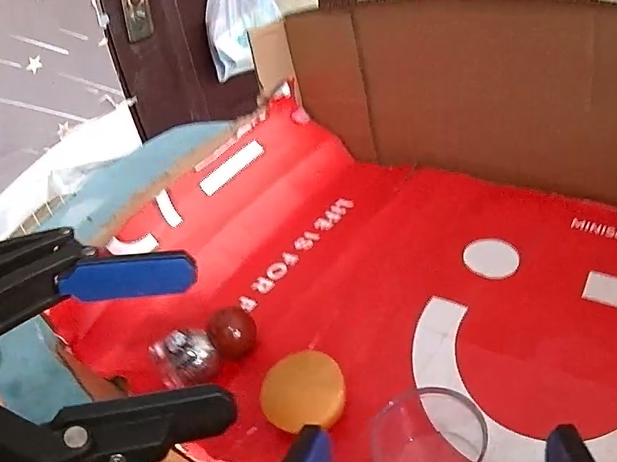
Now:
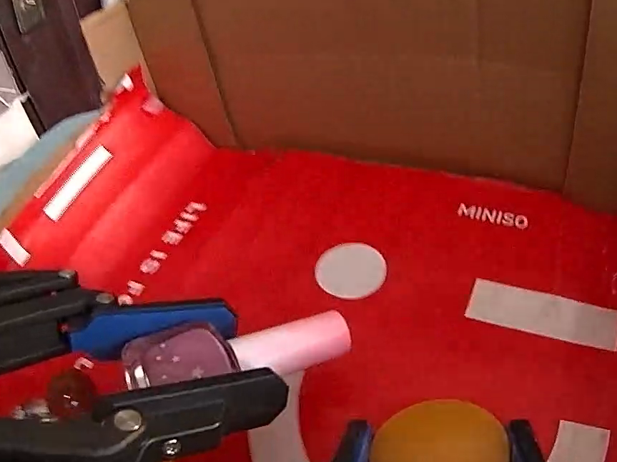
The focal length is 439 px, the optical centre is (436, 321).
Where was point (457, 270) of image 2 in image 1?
[574, 264]
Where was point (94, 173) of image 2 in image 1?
[247, 163]
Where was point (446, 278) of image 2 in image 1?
[566, 270]
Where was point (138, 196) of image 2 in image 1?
[287, 189]
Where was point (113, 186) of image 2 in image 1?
[264, 176]
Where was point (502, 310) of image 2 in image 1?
[610, 294]
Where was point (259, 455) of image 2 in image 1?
[422, 384]
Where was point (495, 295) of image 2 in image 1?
[604, 283]
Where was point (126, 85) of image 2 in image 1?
[285, 92]
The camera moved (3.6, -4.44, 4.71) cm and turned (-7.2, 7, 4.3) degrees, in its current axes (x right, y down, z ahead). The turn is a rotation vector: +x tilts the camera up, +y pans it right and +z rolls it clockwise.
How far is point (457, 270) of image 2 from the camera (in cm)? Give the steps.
Same point in image 1: (574, 264)
Lens distortion: small
With the camera's turn undone = (574, 264) rotated by (7.2, -7, -4.3) degrees = (513, 201)
Parallax in y = 201 − 270 = -69 px
Pixels from centre = 201 − 321 = -120 px
Depth = (focal length × move down − pixels from centre × move ahead) ÷ parallax = (439 × (-4.44) − (-120) × 4.71) ÷ (-69) = (-1949.16 − (-565.2)) ÷ (-69) = -1383.96 ÷ (-69) = 20.1 cm
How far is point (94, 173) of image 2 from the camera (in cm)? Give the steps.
Same point in image 1: (247, 163)
Lens distortion: too large to triangulate
Depth by eye ≈ 20.5 cm
